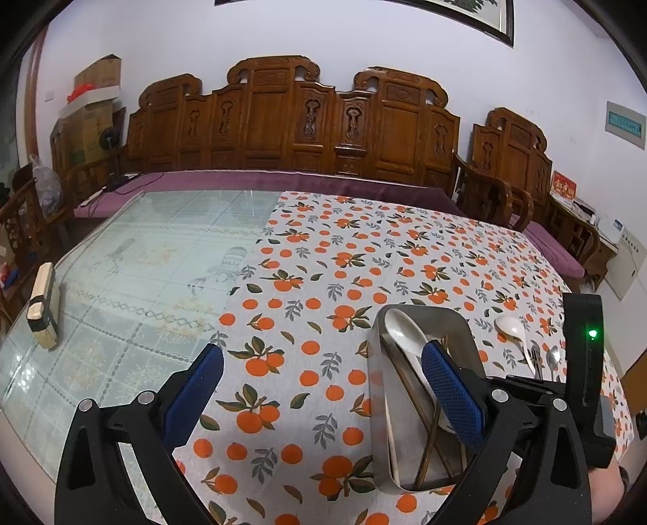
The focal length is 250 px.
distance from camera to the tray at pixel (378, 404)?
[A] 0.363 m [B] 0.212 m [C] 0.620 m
[B]
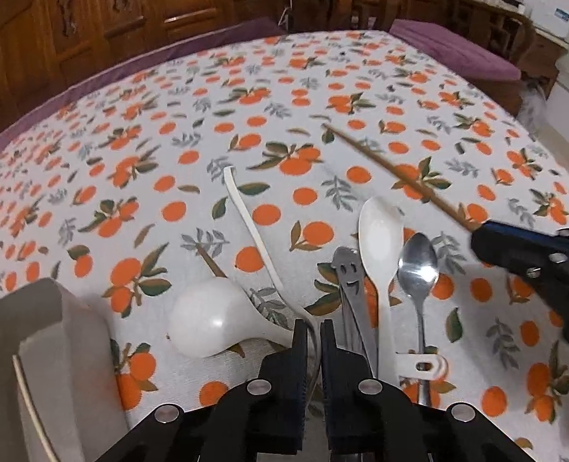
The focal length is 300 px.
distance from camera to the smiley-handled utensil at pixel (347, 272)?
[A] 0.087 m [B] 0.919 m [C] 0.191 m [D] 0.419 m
[C]
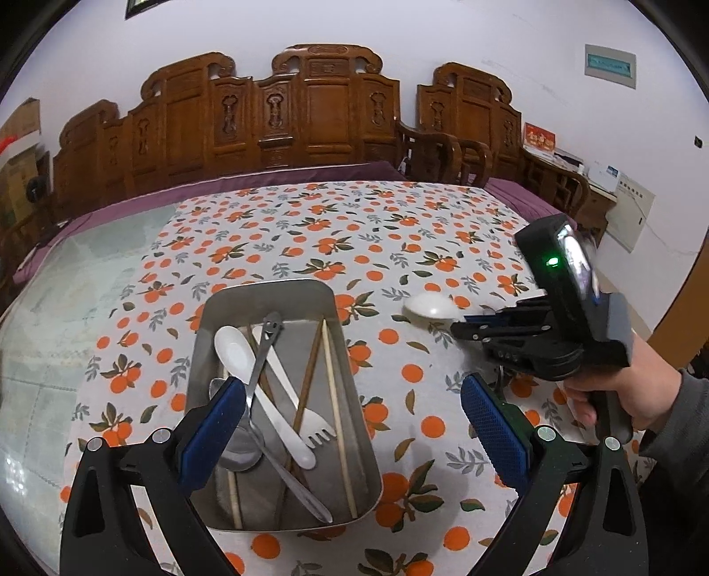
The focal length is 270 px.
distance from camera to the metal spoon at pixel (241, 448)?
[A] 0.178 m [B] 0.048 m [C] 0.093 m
[A]
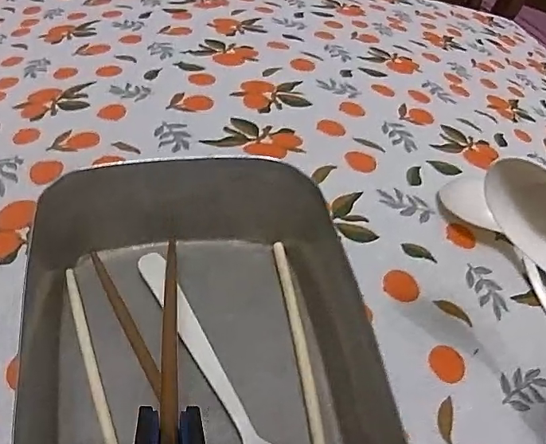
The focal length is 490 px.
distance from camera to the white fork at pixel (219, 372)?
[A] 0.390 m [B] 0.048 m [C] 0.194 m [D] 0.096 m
[C]
